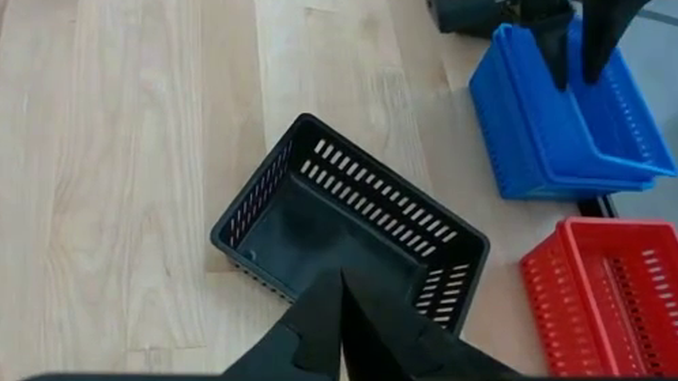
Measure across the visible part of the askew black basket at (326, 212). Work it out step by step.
Physical span ≈ 15.3 cm
Opposite edges: (253, 175), (462, 323)
Span in the image = √((462 - 253)² + (323 - 175)²) = 256 px
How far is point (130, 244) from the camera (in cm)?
27.6
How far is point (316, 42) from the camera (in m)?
0.392
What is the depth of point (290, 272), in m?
0.300
